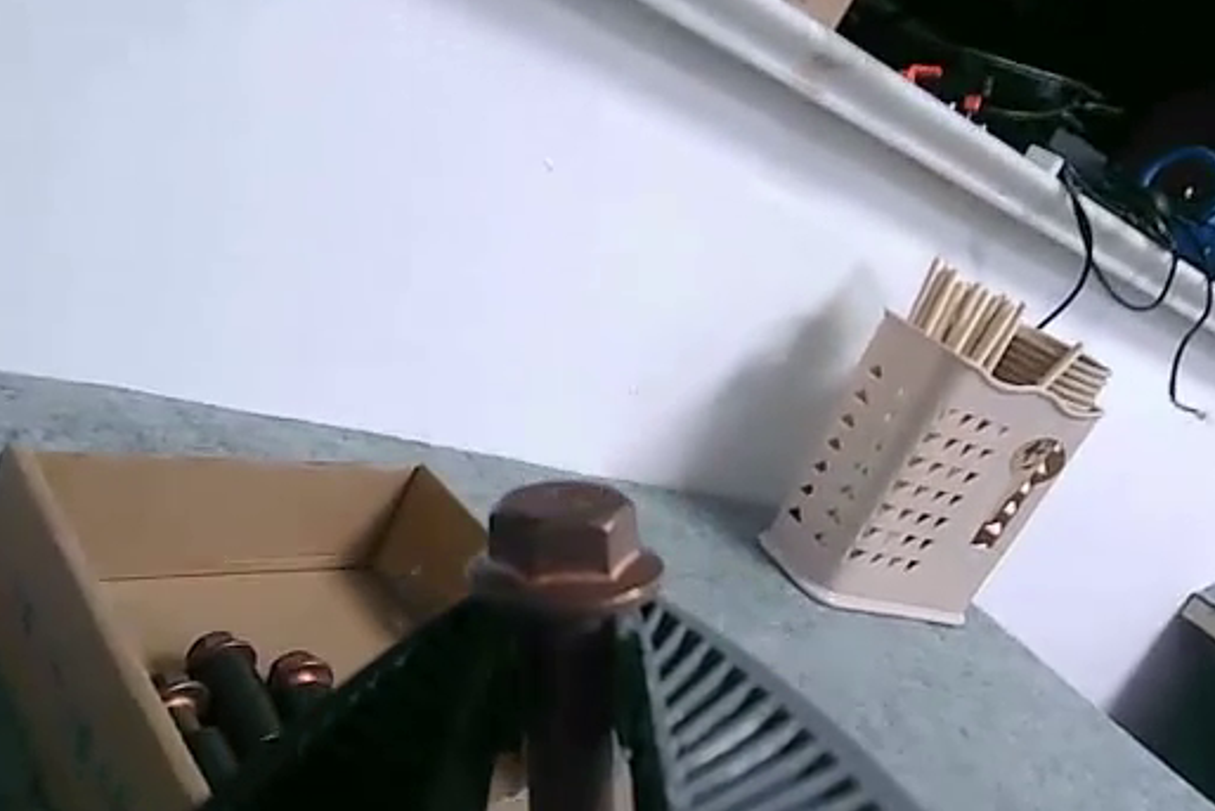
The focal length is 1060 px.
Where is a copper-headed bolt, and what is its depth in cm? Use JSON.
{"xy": [299, 684], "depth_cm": 31.7}
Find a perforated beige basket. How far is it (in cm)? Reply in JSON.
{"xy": [939, 455], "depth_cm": 61.1}
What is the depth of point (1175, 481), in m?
1.001
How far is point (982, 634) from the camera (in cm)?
70.6
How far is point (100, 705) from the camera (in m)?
0.251
